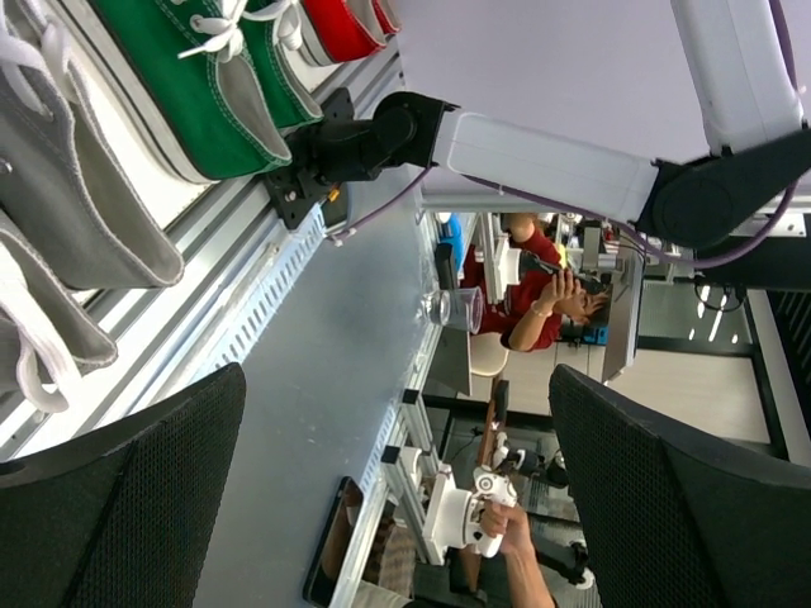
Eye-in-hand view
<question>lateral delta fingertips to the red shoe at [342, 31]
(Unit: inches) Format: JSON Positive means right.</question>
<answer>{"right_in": -2.2}</answer>
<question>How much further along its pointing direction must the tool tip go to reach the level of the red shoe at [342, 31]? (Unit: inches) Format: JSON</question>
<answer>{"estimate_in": 17.1}</answer>
